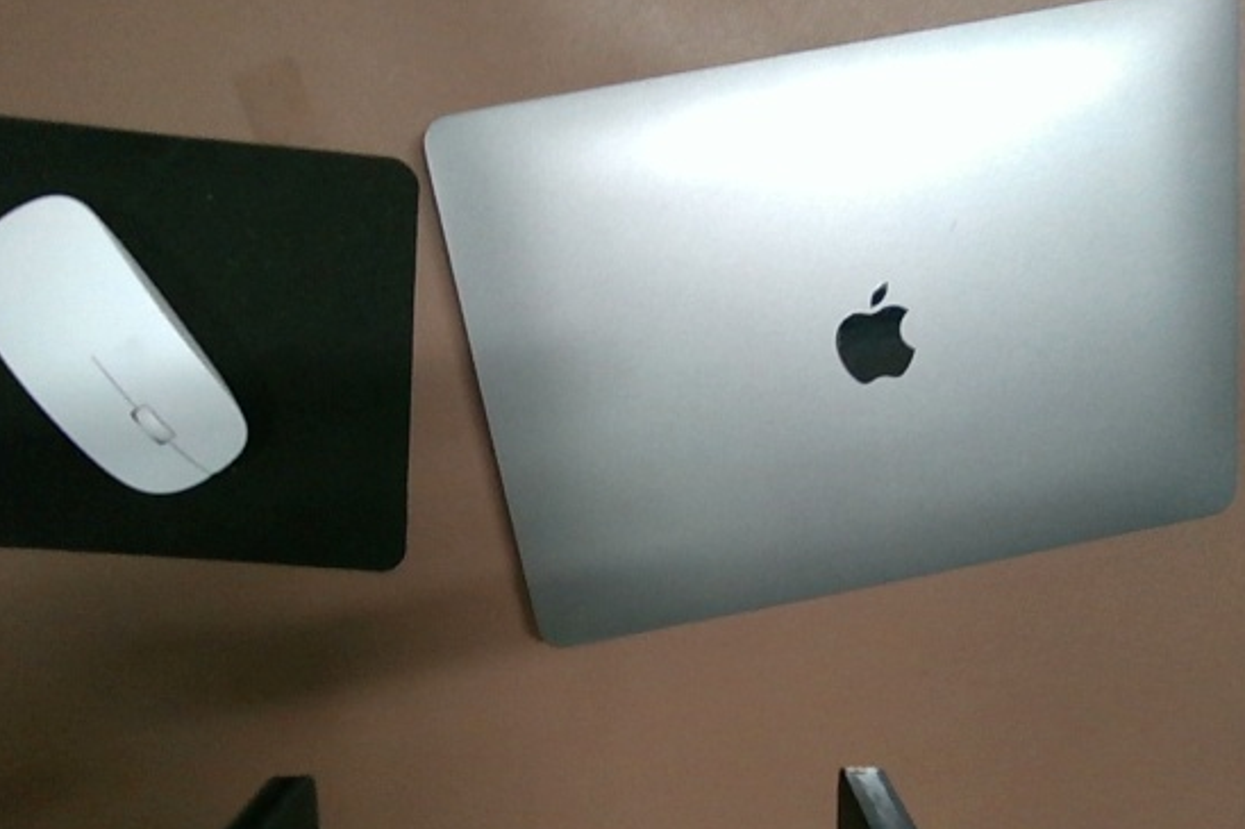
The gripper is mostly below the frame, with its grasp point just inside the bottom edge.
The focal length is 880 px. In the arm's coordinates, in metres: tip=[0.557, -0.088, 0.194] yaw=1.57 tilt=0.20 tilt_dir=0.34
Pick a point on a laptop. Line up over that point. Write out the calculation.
Laptop: pixel (862, 314)
Where the gripper would land: (579, 486)
Error right in the image ≈ 0.112 m
Error up in the image ≈ 0.065 m
Image right, in the arm's axes = (cos(yaw), sin(yaw)) = (cos(1.57), sin(1.57)) = (0.001, 1.000)
Image up, in the arm's axes = (-sin(yaw), cos(yaw)) = (-1.000, 0.001)
Move = error right · image right + error up · image up = 0.112 · (0.001, 1.000) + 0.065 · (-1.000, 0.001) = (-0.065, 0.112) m
New position = tip + move = (0.557, -0.088) + (-0.065, 0.112) = (0.492, 0.024) m
Length of the move = √((-0.065)² + 0.112²) = 0.129 m
Lined up to begin with (within 0.02 m)? 0.129 ≥ 0.02, so no
